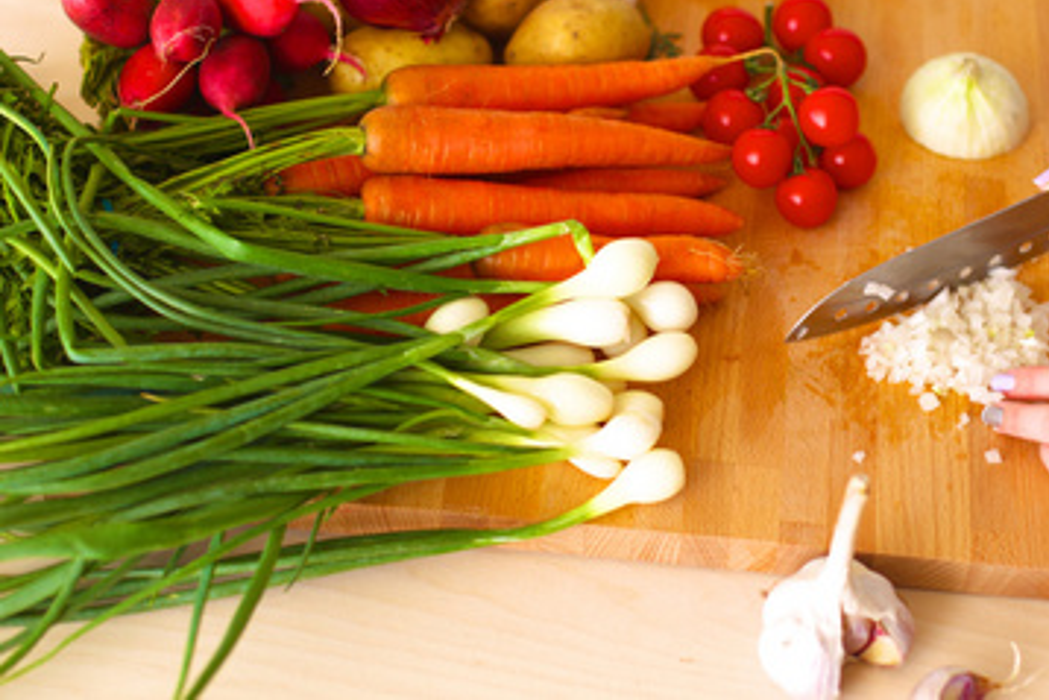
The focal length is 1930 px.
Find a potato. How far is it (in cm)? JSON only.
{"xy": [402, 54], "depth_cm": 96.2}
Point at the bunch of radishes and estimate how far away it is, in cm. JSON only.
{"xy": [203, 7], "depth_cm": 88.6}
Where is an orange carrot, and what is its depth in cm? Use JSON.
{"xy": [537, 209], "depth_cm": 92.2}
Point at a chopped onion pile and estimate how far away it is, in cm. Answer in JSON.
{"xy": [965, 338], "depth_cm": 88.9}
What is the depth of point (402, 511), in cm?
84.9
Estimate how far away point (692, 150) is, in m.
0.965
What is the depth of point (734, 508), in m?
0.850
